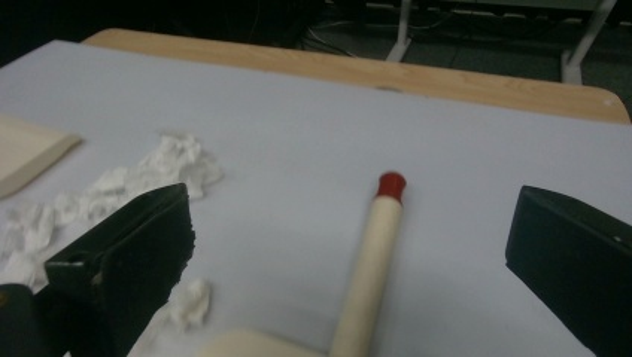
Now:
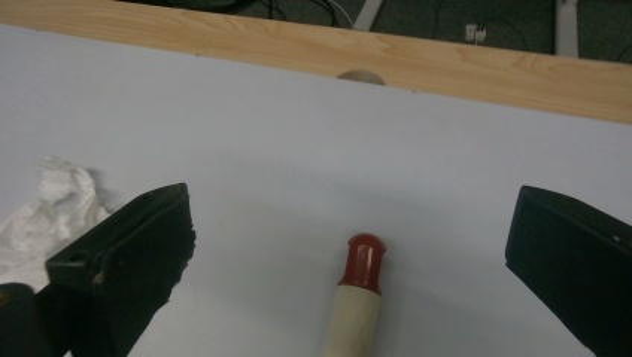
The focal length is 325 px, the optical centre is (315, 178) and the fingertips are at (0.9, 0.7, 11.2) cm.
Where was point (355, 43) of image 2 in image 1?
[382, 69]
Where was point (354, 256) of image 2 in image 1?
[383, 180]
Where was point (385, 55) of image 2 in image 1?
[404, 77]
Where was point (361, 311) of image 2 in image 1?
[386, 223]
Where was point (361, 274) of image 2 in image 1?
[389, 187]
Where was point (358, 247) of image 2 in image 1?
[386, 176]
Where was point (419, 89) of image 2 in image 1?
[430, 95]
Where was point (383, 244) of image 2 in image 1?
[405, 180]
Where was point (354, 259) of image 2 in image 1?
[384, 181]
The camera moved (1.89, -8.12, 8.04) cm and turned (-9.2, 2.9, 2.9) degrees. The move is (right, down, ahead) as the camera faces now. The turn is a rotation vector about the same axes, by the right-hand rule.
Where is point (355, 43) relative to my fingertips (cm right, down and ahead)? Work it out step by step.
In image 1: (382, 69)
Lens distortion: small
With the camera's turn undone = (382, 69) rotated by (9.2, -2.9, -2.9) degrees = (362, 5)
Parallax in y = 5 - 43 = -38 px
Pixels from centre = 5 - 178 = -173 px
Depth = (focal length · move down - pixels from centre · move ahead) / parallax = (325 · (-8.12) - (-173) · 8.04) / (-38) = (-2639 - (-1390.92)) / (-38) = -1248.08 / (-38) = 32.8 cm
Right of the camera = (x - centre x) · depth / focal length = (355 - 315) · 32.8 / 325 = 4.0 cm
Down from the camera = (y - centre y) · depth / focal length = (43 - 178) · 32.8 / 325 = -13.6 cm
Offset = (right, down, depth) - fingertips = (4.0, -13.6, 32.8) - (0.9, 0.7, 11.2) = (3.1, -14.3, 21.6) cm
Between the fingers? no
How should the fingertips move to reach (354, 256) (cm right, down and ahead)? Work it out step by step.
In image 1: (383, 180)
Lens distortion: small
With the camera's turn undone = (383, 180) rotated by (9.2, -2.9, -2.9) degrees = (365, 125)
Parallax in y = 125 - 256 = -131 px
Pixels from centre = 125 - 178 = -53 px
Depth = (focal length · move down - pixels from centre · move ahead) / parallax = (325 · (-8.12) - (-53) · 8.04) / (-131) = (-2639 - (-426.12)) / (-131) = -2212.88 / (-131) = 16.9 cm
Right of the camera = (x - centre x) · depth / focal length = (354 - 315) · 16.9 / 325 = 2.0 cm
Down from the camera = (y - centre y) · depth / focal length = (256 - 178) · 16.9 / 325 = 4.1 cm
Offset = (right, down, depth) - fingertips = (2.0, 4.1, 16.9) - (0.9, 0.7, 11.2) = (1.1, 3.4, 5.7) cm
Between the fingers? no
